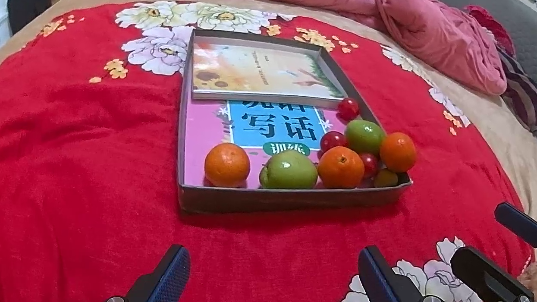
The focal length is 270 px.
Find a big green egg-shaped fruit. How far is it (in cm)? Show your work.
Position in the image: (287, 169)
Edge pixels: (262, 169), (316, 169)
Apparent size = 316 - 262 = 54 px
True size: about 4.5 cm
Depth = focal length * true size / apparent size = 270 * 4.5 / 54 = 22.5 cm
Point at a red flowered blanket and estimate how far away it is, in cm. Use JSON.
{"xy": [58, 205], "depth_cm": 16.7}
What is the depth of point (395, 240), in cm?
24.1
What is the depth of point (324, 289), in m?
0.197
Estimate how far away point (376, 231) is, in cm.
24.4
